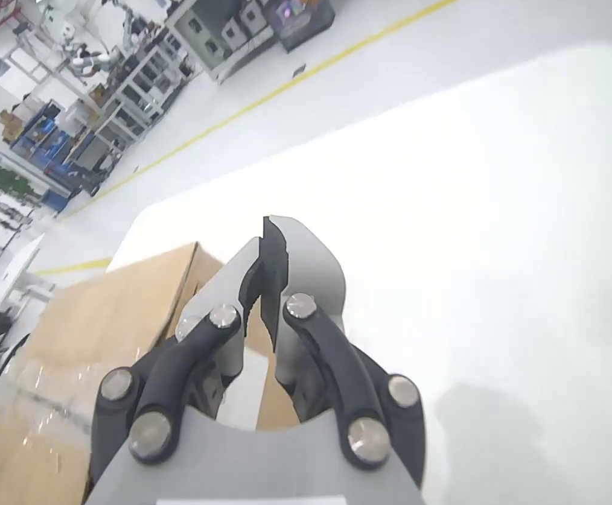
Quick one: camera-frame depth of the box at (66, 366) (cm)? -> 20.4cm
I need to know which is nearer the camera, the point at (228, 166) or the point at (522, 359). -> the point at (522, 359)
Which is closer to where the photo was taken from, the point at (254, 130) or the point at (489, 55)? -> the point at (489, 55)
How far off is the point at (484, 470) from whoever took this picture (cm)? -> 18.8cm
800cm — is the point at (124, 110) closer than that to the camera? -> yep
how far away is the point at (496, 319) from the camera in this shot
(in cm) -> 22.5cm
